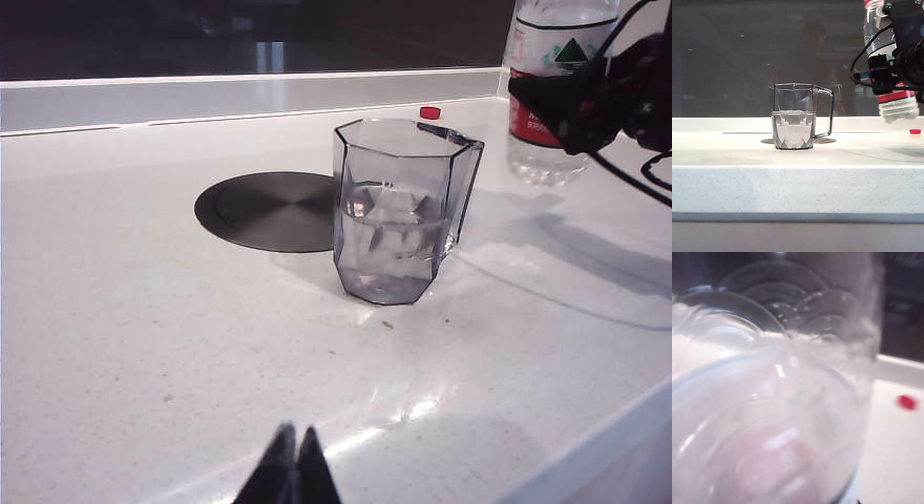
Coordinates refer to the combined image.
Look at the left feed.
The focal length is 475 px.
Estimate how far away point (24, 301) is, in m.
0.28
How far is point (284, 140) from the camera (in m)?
0.60
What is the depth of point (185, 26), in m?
0.62
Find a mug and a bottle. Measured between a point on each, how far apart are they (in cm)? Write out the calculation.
Mug: at (404, 210), depth ≈ 27.1 cm
Bottle: at (536, 124), depth ≈ 36.8 cm
Offset across the image ≈ 13.6 cm
Depth offset = 36.8 − 27.1 = 9.7 cm
Total distance = √(offset across the image² + depth offset²) = √(13.6² + 9.7²) = 16.7 cm
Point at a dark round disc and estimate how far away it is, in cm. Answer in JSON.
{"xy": [268, 210], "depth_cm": 41.4}
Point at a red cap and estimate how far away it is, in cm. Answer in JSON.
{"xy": [429, 111], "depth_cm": 78.3}
